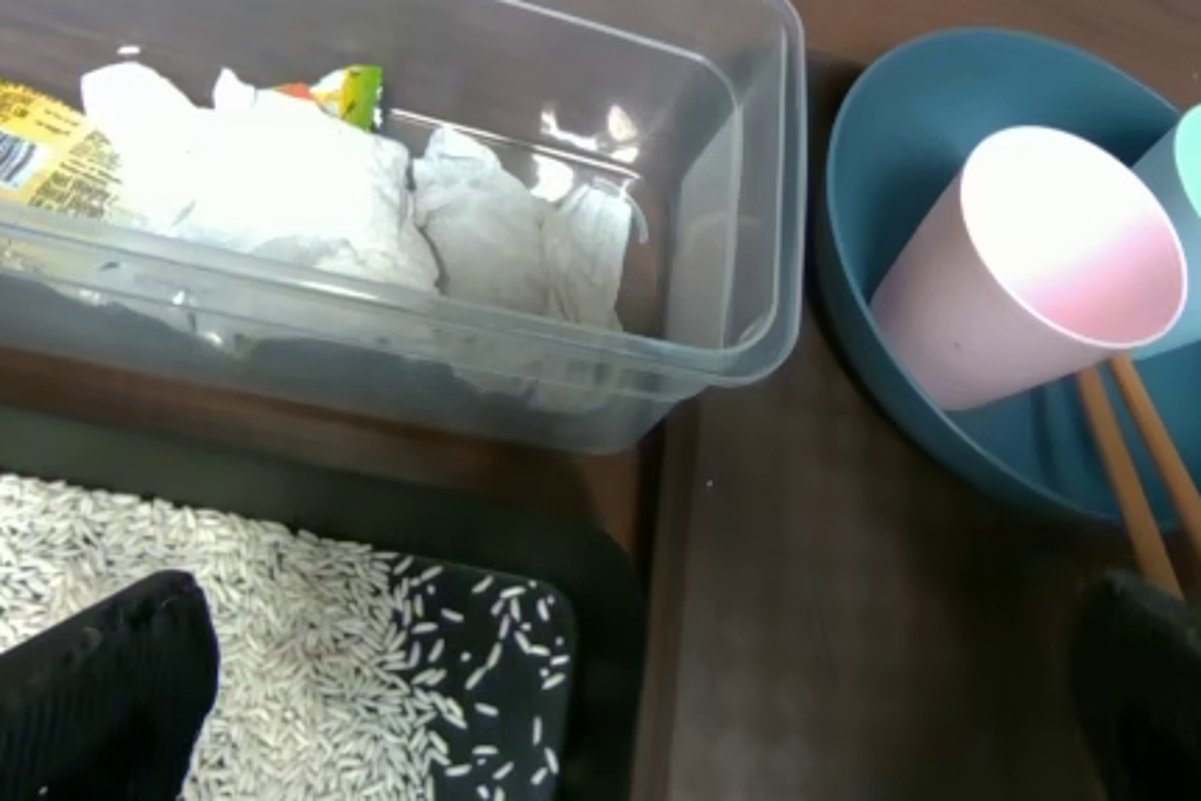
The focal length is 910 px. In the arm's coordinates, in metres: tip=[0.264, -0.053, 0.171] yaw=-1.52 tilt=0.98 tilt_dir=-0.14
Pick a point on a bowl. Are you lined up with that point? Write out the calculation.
Bowl: pixel (967, 85)
Where the gripper would land if lowered vertically: (445, 722)
Gap right in the image ≈ 0.184 m
Gap up in the image ≈ 0.244 m
Image right, in the arm's axes = (cos(yaw), sin(yaw)) = (cos(-1.52), sin(-1.52)) = (0.051, -0.999)
Image up, in the arm's axes = (-sin(yaw), cos(yaw)) = (0.999, 0.051)
Move = gap right × image right + gap up × image up = 0.184 × (0.051, -0.999) + 0.244 × (0.999, 0.051) = (0.253, -0.171) m
Target = tip + move = (0.264, -0.053) + (0.253, -0.171) = (0.517, -0.224) m
Length of the move = √(0.253² + (-0.171)²) = 0.305 m
Lined up (within 0.02 m)? 0.305 ≥ 0.02, so no
